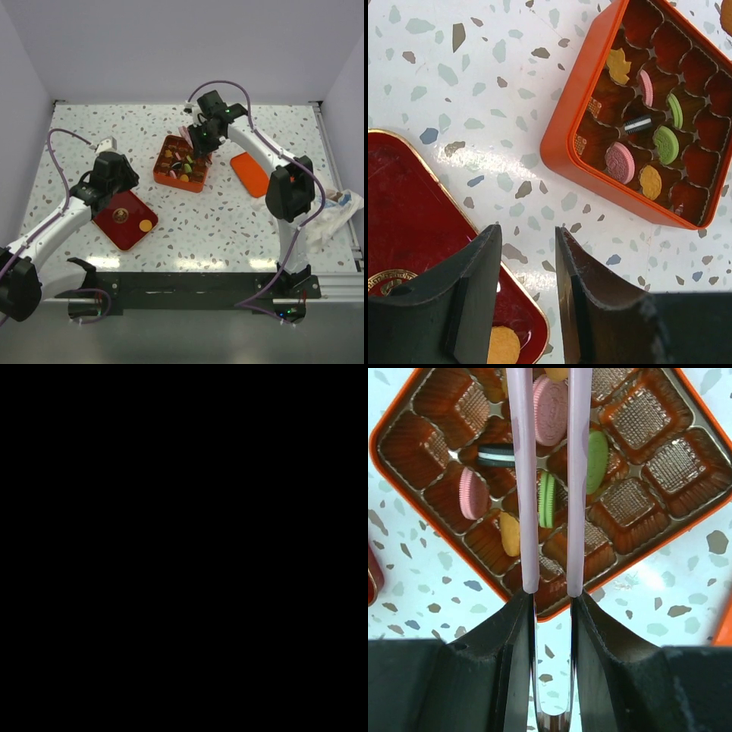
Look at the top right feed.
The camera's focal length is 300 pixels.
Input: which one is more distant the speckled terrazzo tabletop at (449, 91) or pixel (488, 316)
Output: the speckled terrazzo tabletop at (449, 91)
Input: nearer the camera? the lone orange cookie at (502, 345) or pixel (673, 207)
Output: the lone orange cookie at (502, 345)
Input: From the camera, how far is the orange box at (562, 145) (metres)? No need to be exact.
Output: around 0.24 m
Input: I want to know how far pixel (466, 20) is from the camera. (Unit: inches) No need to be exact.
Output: around 10 in
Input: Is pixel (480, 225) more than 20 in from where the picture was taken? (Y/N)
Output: N
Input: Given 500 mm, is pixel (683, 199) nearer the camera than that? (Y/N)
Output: Y
